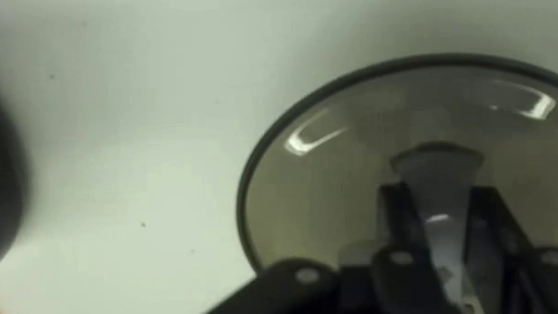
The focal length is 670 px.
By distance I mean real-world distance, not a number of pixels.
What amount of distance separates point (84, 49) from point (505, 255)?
162 millimetres

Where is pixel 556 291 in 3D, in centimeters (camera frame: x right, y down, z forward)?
(4.8, 2.3, 11.3)

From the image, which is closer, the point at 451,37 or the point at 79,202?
the point at 451,37

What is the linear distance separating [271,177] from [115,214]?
10.7 centimetres

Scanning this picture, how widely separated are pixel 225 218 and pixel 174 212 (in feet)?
0.068

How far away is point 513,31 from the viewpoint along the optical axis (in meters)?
0.189

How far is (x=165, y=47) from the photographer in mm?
224

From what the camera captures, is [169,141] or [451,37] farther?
[169,141]

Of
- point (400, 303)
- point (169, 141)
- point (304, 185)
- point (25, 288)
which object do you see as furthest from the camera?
point (25, 288)

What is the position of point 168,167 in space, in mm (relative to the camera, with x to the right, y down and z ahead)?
(-40, 4, 247)

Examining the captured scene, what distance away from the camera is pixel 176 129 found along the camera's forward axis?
0.783 ft

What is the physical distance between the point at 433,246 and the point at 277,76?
8.4cm

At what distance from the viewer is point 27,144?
0.261 metres

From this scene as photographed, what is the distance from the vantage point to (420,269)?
0.122m

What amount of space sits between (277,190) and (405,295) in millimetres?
75

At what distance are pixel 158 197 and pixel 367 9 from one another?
4.30 inches

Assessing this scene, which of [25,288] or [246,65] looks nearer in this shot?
[246,65]

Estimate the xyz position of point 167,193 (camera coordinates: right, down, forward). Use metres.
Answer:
(-0.042, 0.014, 0.253)

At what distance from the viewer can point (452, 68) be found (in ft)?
0.512

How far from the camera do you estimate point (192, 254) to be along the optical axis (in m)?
0.264

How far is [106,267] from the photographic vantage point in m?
0.280

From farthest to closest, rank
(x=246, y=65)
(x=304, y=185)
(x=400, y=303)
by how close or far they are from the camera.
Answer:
(x=246, y=65) > (x=304, y=185) > (x=400, y=303)

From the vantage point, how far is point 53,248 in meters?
0.284
